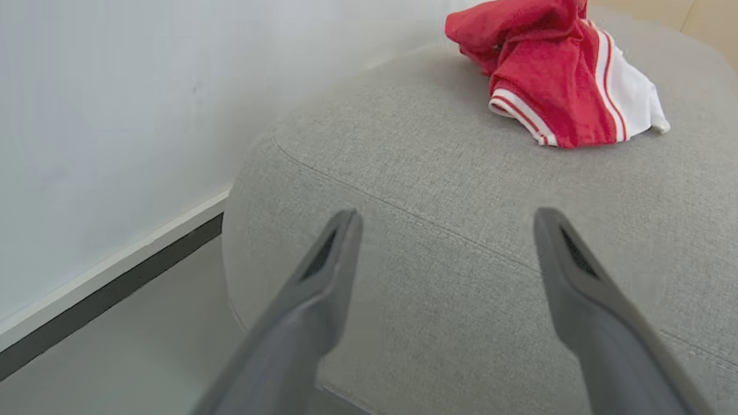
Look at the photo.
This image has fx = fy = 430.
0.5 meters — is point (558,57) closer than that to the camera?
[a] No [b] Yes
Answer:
b
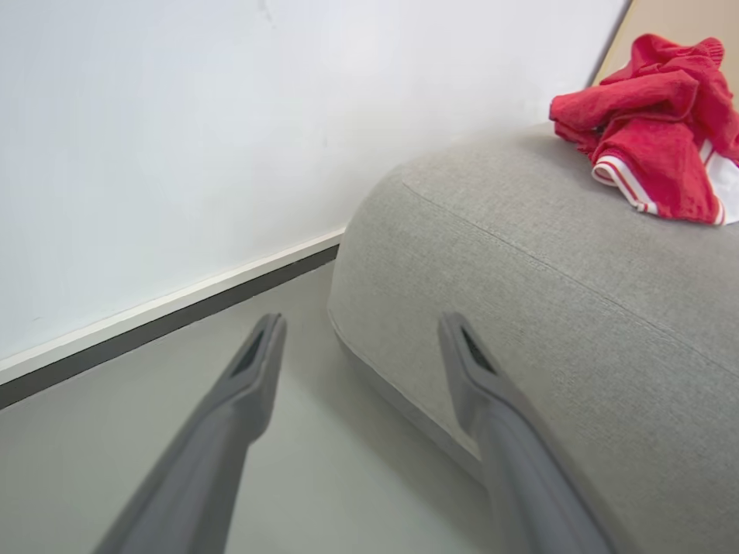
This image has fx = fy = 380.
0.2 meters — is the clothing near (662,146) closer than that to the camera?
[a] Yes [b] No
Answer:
b
